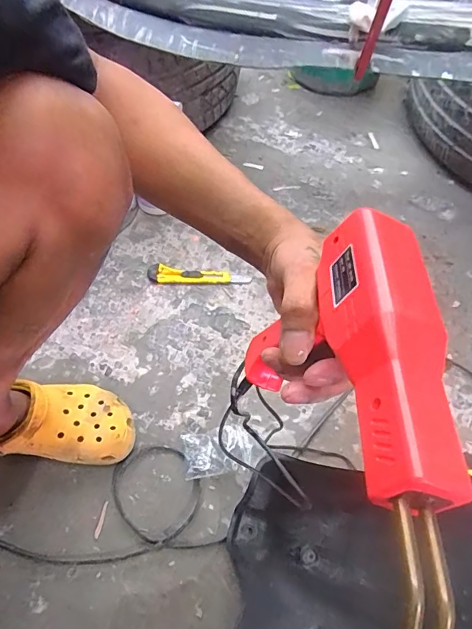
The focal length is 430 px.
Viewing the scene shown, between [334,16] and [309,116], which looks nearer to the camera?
[334,16]

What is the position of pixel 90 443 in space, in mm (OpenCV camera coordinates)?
(-192, 171, 554)

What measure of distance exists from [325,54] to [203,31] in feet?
0.586

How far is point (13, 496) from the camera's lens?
55.2 centimetres

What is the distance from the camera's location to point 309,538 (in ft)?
1.678

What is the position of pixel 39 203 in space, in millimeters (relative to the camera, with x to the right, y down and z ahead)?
(-132, -74, 285)

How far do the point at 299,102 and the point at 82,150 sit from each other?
960 mm

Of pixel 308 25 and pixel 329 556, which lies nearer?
pixel 329 556

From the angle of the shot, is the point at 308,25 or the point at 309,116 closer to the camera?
the point at 308,25

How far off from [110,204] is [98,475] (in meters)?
0.406

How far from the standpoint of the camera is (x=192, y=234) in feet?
2.711

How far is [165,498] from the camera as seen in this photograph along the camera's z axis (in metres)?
0.561

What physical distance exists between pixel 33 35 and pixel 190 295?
503mm

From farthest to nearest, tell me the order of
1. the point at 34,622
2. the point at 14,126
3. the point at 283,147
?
the point at 283,147 → the point at 34,622 → the point at 14,126

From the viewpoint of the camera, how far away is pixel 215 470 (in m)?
0.566

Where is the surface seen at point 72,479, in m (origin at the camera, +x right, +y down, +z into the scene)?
(-0.222, 0.224, 0.565)

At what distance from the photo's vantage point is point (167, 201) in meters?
0.382

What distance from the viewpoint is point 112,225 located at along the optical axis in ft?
1.080

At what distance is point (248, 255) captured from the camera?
36.6 cm

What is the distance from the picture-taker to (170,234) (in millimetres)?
831

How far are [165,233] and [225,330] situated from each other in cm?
25.1

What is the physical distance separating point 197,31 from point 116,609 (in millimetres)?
780

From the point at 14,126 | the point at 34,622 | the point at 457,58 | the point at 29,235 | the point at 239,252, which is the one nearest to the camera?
the point at 14,126
